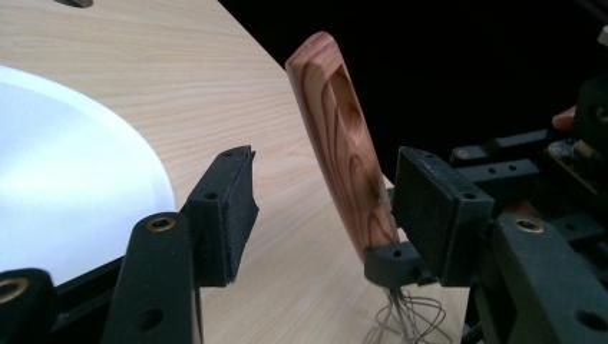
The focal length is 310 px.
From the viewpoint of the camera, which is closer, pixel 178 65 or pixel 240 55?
pixel 178 65

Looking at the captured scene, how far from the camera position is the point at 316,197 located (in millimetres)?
324

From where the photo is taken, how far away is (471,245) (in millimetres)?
78

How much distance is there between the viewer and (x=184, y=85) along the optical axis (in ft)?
1.05

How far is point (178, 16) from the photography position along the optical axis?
0.41 metres

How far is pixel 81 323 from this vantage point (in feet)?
0.20

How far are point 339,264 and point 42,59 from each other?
0.29m

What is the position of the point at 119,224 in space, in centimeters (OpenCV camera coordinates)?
(-10.8, 3.1, 18.2)

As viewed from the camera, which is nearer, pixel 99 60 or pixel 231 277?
pixel 231 277

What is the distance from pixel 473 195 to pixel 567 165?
9.4 cm

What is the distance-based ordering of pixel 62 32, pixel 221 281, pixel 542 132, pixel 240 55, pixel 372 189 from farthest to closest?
pixel 240 55 → pixel 62 32 → pixel 542 132 → pixel 372 189 → pixel 221 281

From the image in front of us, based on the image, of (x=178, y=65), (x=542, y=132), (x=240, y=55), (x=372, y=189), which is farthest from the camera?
(x=240, y=55)

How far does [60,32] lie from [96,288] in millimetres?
301

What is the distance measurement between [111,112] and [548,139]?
0.28 m

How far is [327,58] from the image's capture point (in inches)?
3.93

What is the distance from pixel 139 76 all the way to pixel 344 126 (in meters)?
0.26

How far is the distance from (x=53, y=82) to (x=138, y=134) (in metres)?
0.08

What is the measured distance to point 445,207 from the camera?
7.9 centimetres

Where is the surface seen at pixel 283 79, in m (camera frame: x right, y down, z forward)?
(-0.028, -0.136, 0.461)

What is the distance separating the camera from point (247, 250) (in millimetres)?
235

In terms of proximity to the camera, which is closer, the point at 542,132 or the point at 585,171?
the point at 585,171

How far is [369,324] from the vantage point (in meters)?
0.26

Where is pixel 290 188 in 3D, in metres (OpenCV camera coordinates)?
(-0.012, 0.017, 0.310)
